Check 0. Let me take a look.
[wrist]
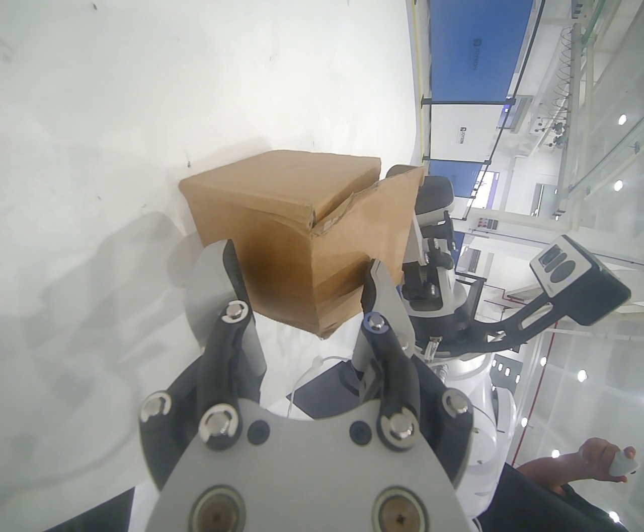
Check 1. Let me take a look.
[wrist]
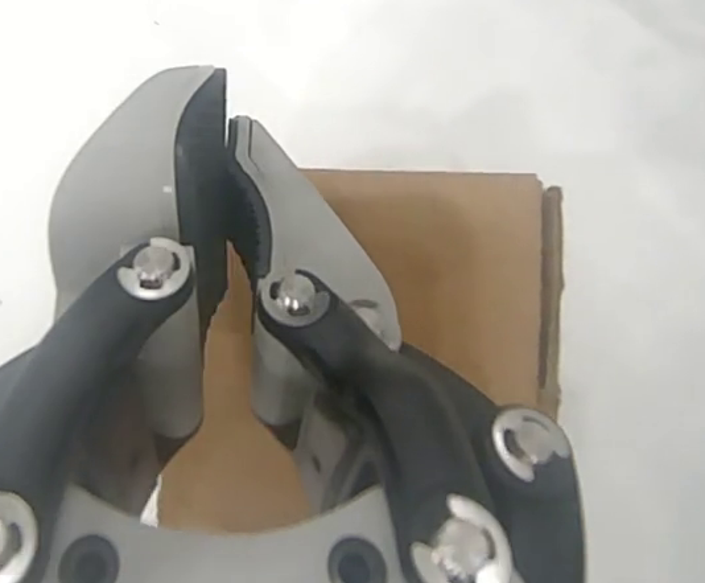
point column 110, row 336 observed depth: 0.08 metres
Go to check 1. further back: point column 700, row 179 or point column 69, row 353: Point column 700, row 179
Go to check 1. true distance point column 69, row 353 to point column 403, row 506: 0.04 metres
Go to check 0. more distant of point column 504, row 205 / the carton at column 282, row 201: Point column 504, row 205
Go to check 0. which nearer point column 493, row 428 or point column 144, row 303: Point column 144, row 303
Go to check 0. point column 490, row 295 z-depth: 6.37 metres
